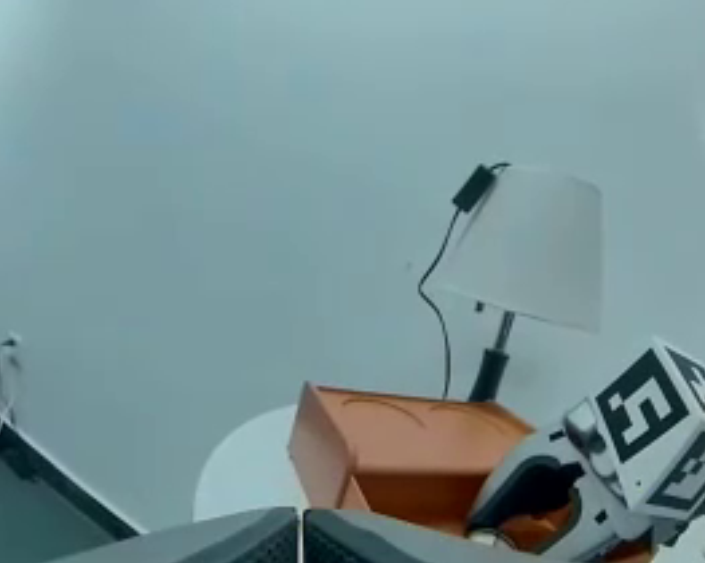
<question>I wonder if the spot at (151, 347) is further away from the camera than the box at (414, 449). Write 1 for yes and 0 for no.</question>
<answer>1</answer>
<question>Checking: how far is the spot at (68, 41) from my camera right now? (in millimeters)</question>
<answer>It's about 1065 millimeters away.</answer>
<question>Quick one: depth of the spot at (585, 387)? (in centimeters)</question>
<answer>It's 63.3 centimeters away.</answer>
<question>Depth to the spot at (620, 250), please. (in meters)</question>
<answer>Approximately 0.626 meters.</answer>
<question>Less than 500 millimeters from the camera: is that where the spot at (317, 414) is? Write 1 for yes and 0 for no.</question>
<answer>1</answer>
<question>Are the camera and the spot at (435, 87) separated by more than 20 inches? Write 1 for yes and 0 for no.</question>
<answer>1</answer>
